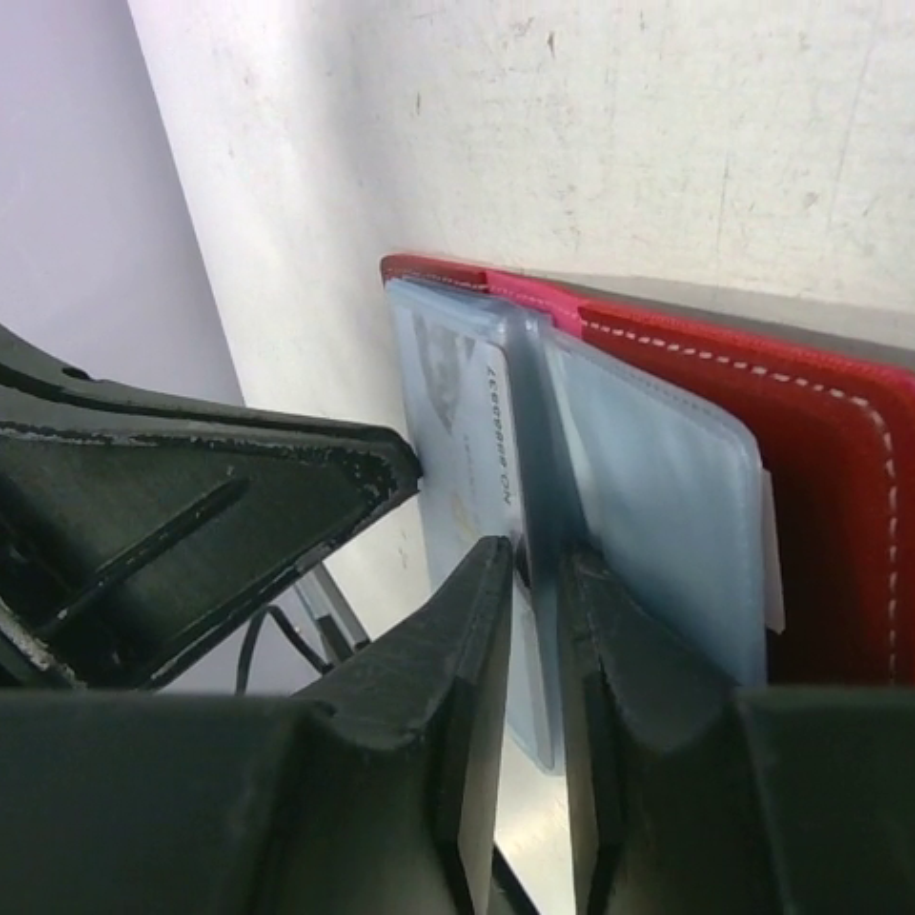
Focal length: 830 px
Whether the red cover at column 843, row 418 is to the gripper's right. yep
